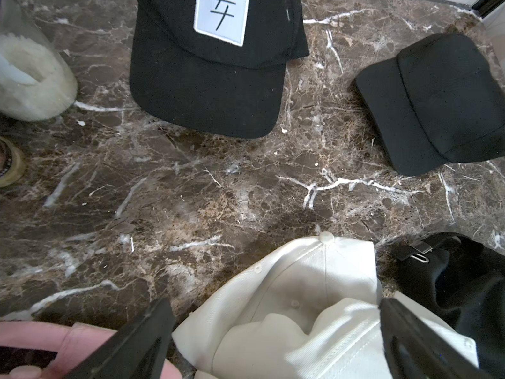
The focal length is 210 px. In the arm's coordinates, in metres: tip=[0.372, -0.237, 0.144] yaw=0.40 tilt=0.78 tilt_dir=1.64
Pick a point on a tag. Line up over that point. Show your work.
Tag: pixel (220, 18)
Going straight down, the gripper lands at: (237, 276)
Gap right in the image ≈ -0.032 m
Gap up in the image ≈ 0.227 m
Image right, in the arm's axes = (cos(yaw), sin(yaw)) = (cos(0.40), sin(0.40)) = (0.921, 0.389)
Image up, in the arm's axes = (-sin(yaw), cos(yaw)) = (-0.389, 0.921)
Move = gap right × image right + gap up × image up = -0.032 × (0.921, 0.389) + 0.227 × (-0.389, 0.921) = (-0.118, 0.197) m
Target = tip + move = (0.372, -0.237) + (-0.118, 0.197) = (0.254, -0.040) m
Length of the move = √((-0.118)² + 0.197²) = 0.230 m
Already lined up (within 0.02 m)? 0.230 ≥ 0.02, so no
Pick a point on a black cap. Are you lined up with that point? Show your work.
Black cap: pixel (213, 47)
Going straight down, the gripper lands at: (237, 276)
Gap right in the image ≈ -0.037 m
Gap up in the image ≈ 0.208 m
Image right, in the arm's axes = (cos(yaw), sin(yaw)) = (cos(0.40), sin(0.40)) = (0.921, 0.389)
Image up, in the arm's axes = (-sin(yaw), cos(yaw)) = (-0.389, 0.921)
Move = gap right × image right + gap up × image up = -0.037 × (0.921, 0.389) + 0.208 × (-0.389, 0.921) = (-0.115, 0.177) m
Target = tip + move = (0.372, -0.237) + (-0.115, 0.177) = (0.257, -0.060) m
Length of the move = √((-0.115)² + 0.177²) = 0.211 m
Lined up (within 0.02 m)? 0.211 ≥ 0.02, so no
